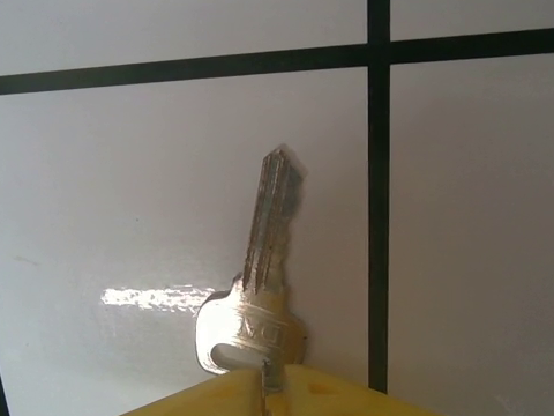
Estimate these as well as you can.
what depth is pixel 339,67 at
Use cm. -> About 8.5 cm
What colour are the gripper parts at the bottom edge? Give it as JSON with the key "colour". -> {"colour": "yellow"}
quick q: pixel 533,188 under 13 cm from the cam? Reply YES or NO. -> YES
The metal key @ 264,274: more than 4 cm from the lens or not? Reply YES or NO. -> YES
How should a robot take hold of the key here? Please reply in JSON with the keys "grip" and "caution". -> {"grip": "pinch the wide, flat head firmly", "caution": "avoid bending or scraping the toothed blade"}
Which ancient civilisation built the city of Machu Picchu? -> Machu Picchu was built by the Inca civilisation in the 15th century.
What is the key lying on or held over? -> A pale surface with dark lines
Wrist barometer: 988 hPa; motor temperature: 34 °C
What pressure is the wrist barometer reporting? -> The wrist barometer is reporting 988 hPa.
